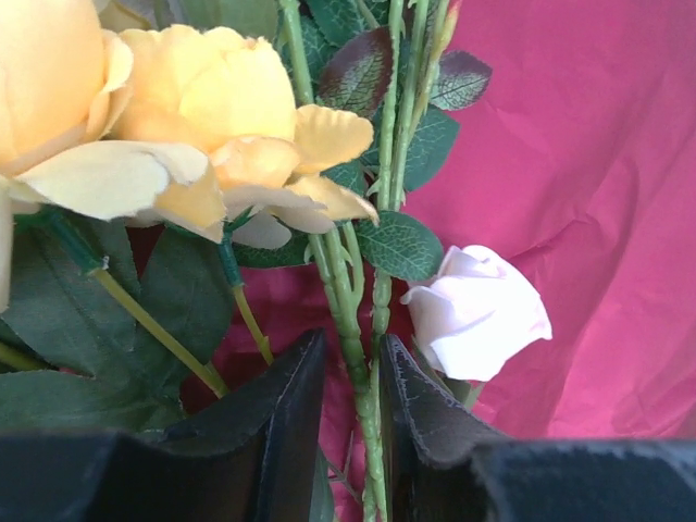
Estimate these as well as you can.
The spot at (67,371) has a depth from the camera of 3.9 in.
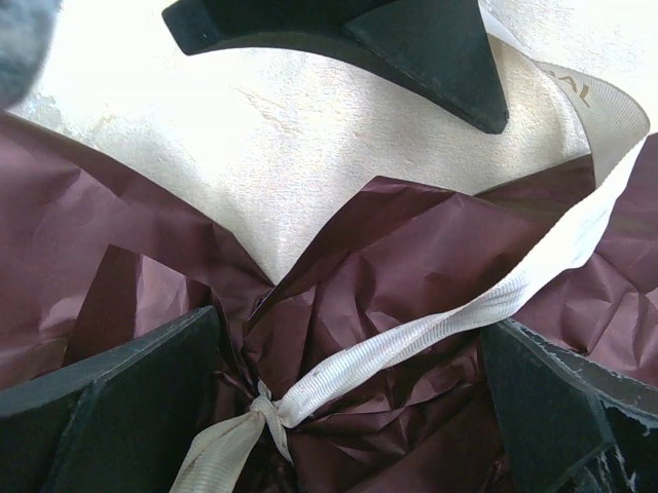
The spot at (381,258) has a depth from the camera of 5.4 in.
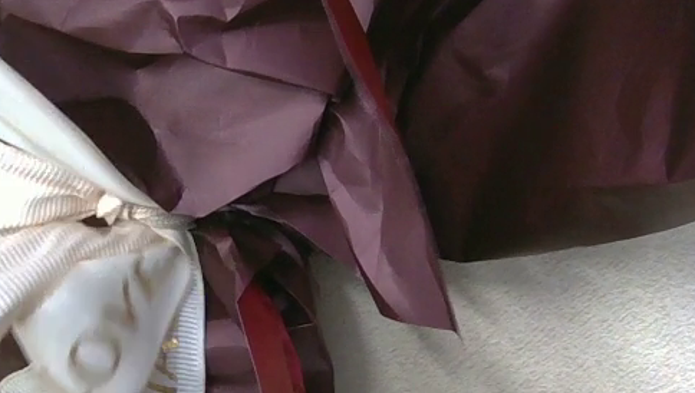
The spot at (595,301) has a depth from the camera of 5.6 in.
